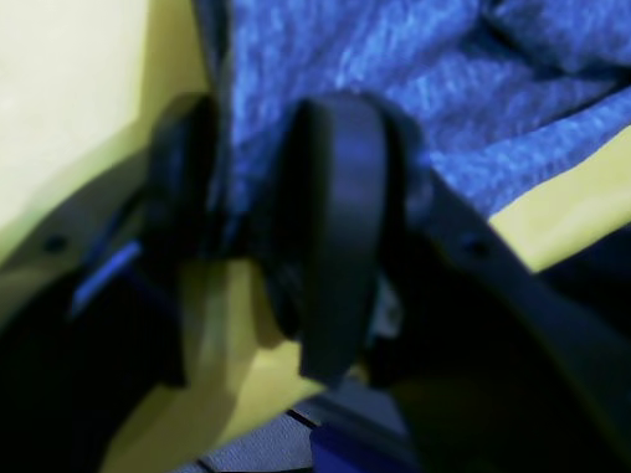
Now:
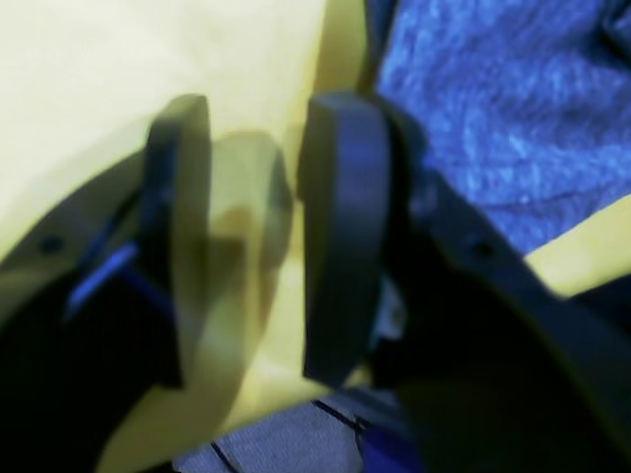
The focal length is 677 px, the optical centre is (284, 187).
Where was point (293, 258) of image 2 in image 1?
hidden
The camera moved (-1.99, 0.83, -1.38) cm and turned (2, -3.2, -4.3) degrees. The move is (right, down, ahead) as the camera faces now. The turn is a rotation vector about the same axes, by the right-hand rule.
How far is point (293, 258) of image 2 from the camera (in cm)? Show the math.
In image 1: hidden, so can't triangulate
Depth ≈ 13.2 cm
